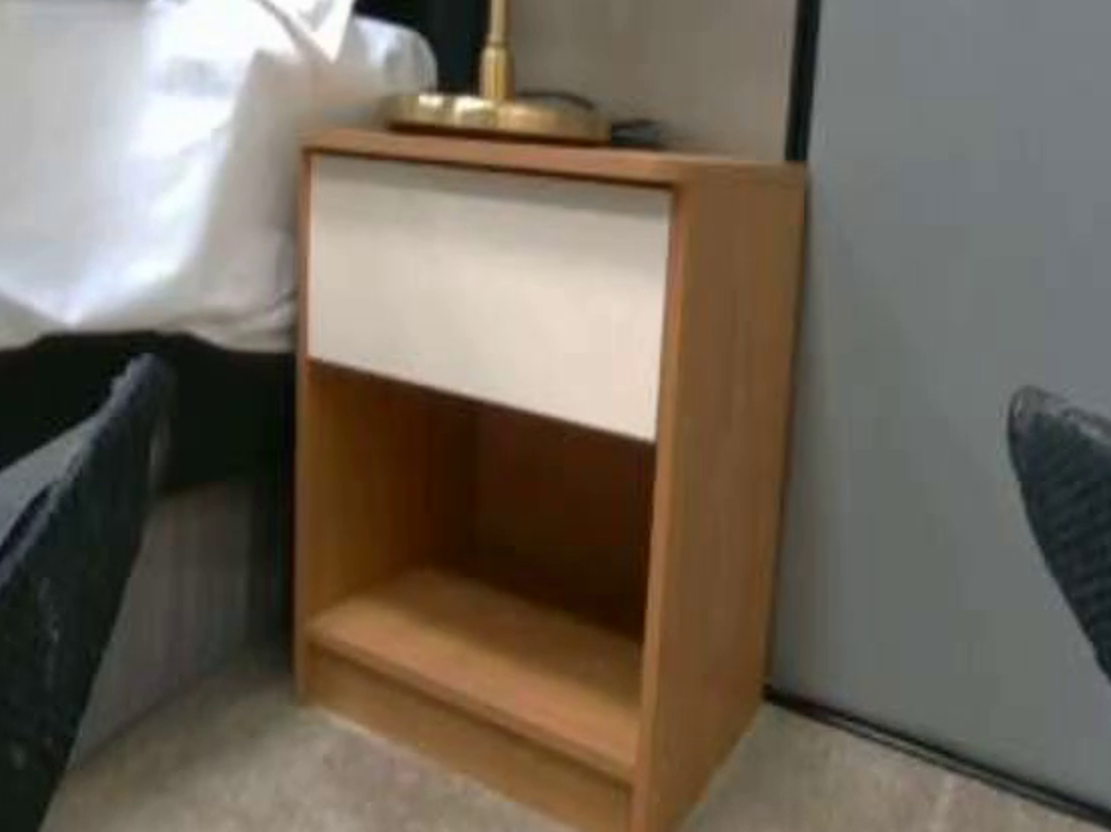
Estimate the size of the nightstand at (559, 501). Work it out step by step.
Actual size ≈ 47.5 cm
Edge pixels: (297, 481), (779, 519)
Size in pixels = √((779 − 297)² + (519 − 481)²) = 483 px
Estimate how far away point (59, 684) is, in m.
0.094
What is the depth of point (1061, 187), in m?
0.836
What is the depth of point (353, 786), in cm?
87.3
